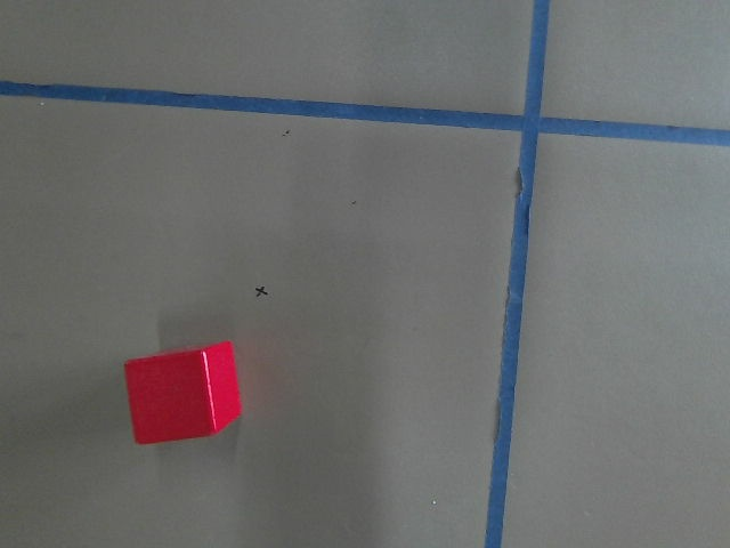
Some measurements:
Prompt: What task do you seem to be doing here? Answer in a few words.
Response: Probably picking or placing a block

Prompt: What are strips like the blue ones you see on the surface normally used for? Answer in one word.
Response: Marking

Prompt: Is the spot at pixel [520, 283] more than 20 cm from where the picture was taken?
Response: yes

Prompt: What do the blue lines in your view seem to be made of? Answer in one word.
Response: Tape

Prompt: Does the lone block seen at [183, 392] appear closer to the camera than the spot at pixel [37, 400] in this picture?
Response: yes

